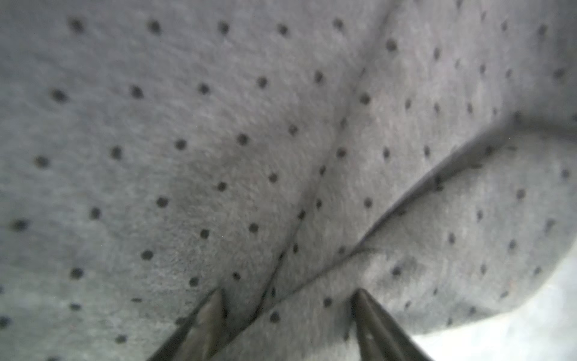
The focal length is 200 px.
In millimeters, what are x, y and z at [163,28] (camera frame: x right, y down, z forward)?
(-43, -50, 71)

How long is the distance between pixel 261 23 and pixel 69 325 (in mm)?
139

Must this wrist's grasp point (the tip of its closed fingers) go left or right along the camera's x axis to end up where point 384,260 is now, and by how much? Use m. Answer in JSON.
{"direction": "right", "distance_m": 0.041}

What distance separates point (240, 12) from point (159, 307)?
11.7 cm

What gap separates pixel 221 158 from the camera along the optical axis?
83 millimetres

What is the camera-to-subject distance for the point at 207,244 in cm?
8.6

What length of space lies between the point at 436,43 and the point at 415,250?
0.276ft

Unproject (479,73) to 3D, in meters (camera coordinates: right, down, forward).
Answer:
(0.090, -0.047, 0.094)

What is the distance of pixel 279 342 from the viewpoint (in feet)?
0.251

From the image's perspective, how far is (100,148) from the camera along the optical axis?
7.7 centimetres

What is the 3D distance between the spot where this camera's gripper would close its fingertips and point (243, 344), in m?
0.025

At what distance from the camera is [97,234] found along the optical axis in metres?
0.080

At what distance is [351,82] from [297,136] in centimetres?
3.2

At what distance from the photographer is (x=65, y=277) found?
0.080 m

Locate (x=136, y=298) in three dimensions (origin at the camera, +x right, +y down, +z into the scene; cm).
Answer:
(-6.3, 4.6, 8.4)

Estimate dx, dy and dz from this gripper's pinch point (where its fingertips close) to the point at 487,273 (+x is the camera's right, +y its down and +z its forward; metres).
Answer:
(0.096, -0.010, 0.001)

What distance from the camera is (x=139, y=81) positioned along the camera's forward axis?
2.85 inches

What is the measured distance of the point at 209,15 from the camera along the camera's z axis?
7.3 centimetres

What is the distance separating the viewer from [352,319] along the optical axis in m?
0.089

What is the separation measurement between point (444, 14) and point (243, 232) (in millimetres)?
124

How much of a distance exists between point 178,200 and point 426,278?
0.109 metres
